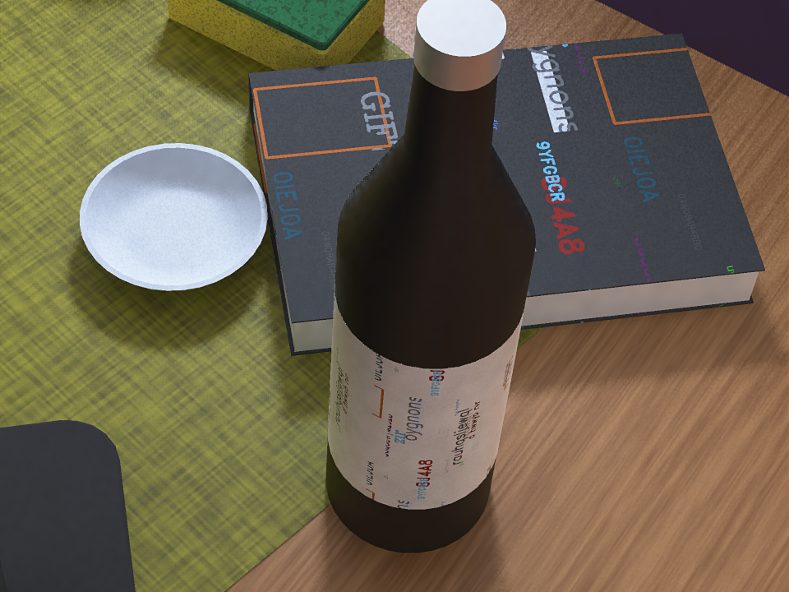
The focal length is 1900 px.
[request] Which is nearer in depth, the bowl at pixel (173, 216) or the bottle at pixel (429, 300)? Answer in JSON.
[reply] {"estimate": "bottle"}
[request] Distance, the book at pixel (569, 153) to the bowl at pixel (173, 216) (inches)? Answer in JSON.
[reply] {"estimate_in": 7.9}
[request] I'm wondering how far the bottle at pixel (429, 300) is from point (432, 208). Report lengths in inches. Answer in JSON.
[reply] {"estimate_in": 1.5}
